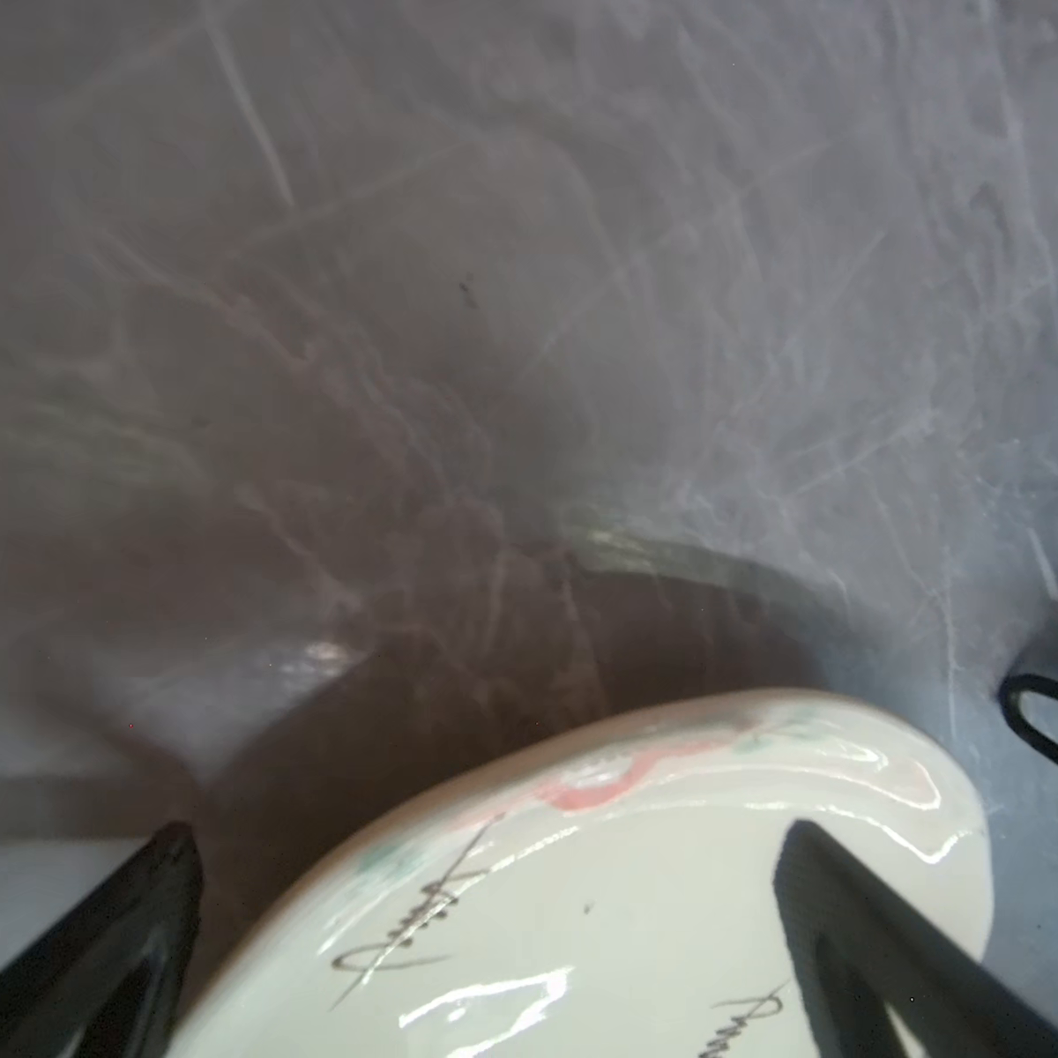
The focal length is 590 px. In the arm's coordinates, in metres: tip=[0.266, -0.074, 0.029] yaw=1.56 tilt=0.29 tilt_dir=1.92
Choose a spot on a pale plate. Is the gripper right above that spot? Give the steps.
Pale plate: pixel (547, 916)
Spot straight below the gripper: (459, 764)
Error right in the image ≈ 0.017 m
Error up in the image ≈ -0.041 m
Image right, in the arm's axes = (cos(yaw), sin(yaw)) = (cos(1.56), sin(1.56)) = (0.011, 1.000)
Image up, in the arm's axes = (-sin(yaw), cos(yaw)) = (-1.000, 0.011)
Move = error right × image right + error up × image up = 0.017 × (0.011, 1.000) + (-0.041) × (-1.000, 0.011) = (0.041, 0.017) m
Target = tip + move = (0.266, -0.074) + (0.041, 0.017) = (0.307, -0.057) m
Length of the move = √(0.041² + 0.017²) = 0.044 m
Lined up (within 0.02 m)? 0.044 ≥ 0.02, so no
